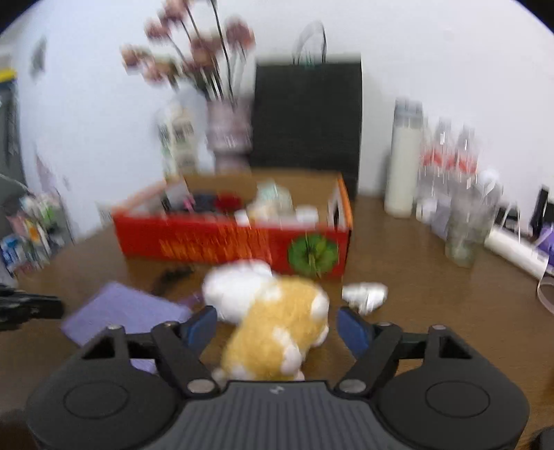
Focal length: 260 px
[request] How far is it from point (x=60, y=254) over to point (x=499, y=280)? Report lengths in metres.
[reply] Around 0.750 m, point to point.
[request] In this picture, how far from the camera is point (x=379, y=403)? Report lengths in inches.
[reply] Its depth is about 1.9 in.
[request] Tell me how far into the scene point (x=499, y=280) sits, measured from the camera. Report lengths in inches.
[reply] It's about 11.2 in away.
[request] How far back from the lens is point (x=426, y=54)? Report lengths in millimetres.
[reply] About 408 mm.
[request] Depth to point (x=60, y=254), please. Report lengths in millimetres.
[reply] I'd say 353 mm.
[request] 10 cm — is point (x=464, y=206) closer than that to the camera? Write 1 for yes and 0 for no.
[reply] 0
